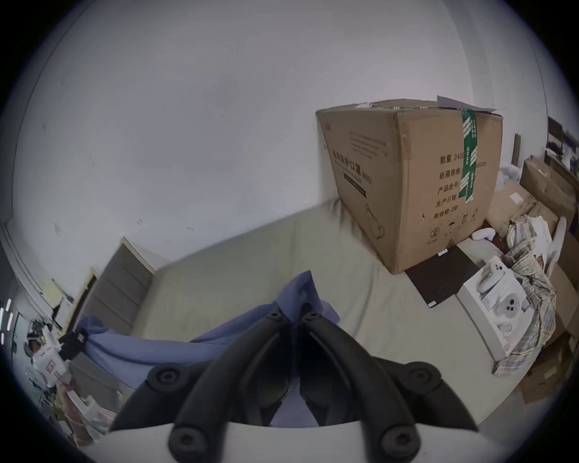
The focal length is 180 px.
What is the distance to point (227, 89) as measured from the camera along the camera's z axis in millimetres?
610

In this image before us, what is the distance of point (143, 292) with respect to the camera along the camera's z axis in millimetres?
938

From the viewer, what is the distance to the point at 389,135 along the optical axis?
299 mm

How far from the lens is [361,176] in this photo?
1.822ft

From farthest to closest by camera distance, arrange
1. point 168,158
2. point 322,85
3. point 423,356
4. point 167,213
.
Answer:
point 167,213, point 168,158, point 322,85, point 423,356

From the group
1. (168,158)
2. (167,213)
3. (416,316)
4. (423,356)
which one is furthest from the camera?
(167,213)

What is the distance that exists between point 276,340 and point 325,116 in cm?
80.5

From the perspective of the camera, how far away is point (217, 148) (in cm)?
77.6

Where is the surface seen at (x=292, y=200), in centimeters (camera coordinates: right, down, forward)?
(1.6, -17.6, 99.8)

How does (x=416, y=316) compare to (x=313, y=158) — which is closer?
(x=416, y=316)

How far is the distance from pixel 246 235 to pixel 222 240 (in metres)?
0.184

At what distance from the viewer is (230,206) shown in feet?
3.166

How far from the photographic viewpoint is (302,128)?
775 mm

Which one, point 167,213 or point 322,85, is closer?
point 322,85

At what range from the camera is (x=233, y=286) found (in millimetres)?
740

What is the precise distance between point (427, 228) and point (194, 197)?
42.46 inches

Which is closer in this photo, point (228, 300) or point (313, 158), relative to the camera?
point (228, 300)

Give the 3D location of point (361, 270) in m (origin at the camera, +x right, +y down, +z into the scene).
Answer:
(0.258, 0.139, 0.584)

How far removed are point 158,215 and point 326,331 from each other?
3.955ft

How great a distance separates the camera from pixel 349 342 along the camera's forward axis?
65 millimetres

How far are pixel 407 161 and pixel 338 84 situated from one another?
2.188ft

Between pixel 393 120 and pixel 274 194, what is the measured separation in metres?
0.758

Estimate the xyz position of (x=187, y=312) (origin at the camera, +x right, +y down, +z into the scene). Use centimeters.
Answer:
(-48.7, 38.7, 69.4)
